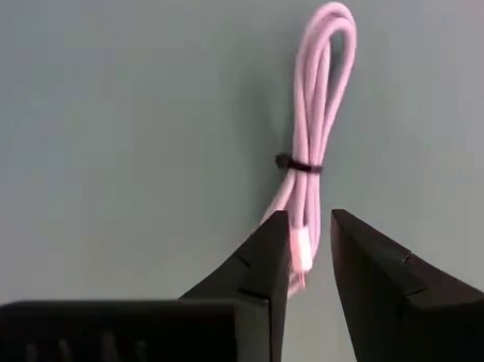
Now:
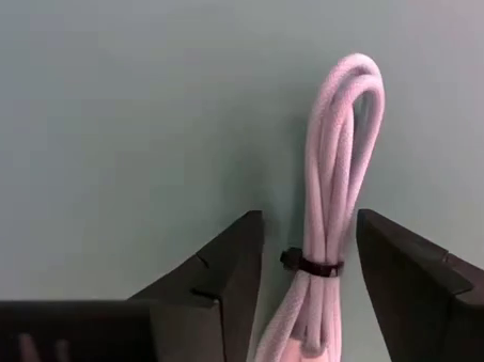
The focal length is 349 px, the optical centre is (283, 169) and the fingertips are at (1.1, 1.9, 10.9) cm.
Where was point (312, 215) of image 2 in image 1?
[299, 125]
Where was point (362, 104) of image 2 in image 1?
[340, 45]
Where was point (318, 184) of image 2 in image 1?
[303, 100]
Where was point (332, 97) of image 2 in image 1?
[313, 33]
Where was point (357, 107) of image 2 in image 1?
[335, 46]
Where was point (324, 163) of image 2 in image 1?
[307, 84]
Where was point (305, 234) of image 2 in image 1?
[293, 141]
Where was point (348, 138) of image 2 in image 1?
[326, 65]
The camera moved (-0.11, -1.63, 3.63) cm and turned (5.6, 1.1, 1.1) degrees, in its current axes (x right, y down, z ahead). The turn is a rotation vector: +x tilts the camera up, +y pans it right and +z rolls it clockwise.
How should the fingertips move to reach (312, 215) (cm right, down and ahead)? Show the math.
In image 1: (299, 125)
Lens distortion: small
Corrected for the turn = (299, 125) rotated by (-5.6, -1.1, -1.1) degrees = (292, 159)
Parallax in y = 159 - 215 = -56 px
Pixels from centre = 159 - 169 = -10 px
Depth = (focal length * move down - pixels from centre * move ahead) / parallax = (349 * (-1.63) - (-10) * 3.63) / (-56) = (-568.87 - (-36.3)) / (-56) = -532.57 / (-56) = 9.5 cm
Right of the camera = (x - centre x) * depth / focal length = (312 - 283) * 9.5 / 349 = 0.8 cm
Down from the camera = (y - centre y) * depth / focal length = (215 - 169) * 9.5 / 349 = 1.3 cm
From the fingertips = (right, down, depth) - fingertips = (0.8, 1.3, 9.5) - (1.1, 1.9, 10.9) = (-0.3, -0.6, -1.4) cm
Would closing now pinch that exact spot? maybe
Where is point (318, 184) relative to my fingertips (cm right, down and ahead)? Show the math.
In image 1: (303, 100)
Lens distortion: small
Corrected for the turn = (303, 100) rotated by (-5.6, -1.1, -1.1) degrees = (295, 135)
Parallax in y = 135 - 184 = -49 px
Pixels from centre = 135 - 169 = -34 px
Depth = (focal length * move down - pixels from centre * move ahead) / parallax = (349 * (-1.63) - (-34) * 3.63) / (-49) = (-568.87 - (-123.42)) / (-49) = -445.45 / (-49) = 9.1 cm
Right of the camera = (x - centre x) * depth / focal length = (318 - 283) * 9.1 / 349 = 0.9 cm
Down from the camera = (y - centre y) * depth / focal length = (184 - 169) * 9.1 / 349 = 0.4 cm
From the fingertips = (right, down, depth) - fingertips = (0.9, 0.4, 9.1) - (1.1, 1.9, 10.9) = (-0.2, -1.5, -1.8) cm
Would closing now pinch that exact spot? no
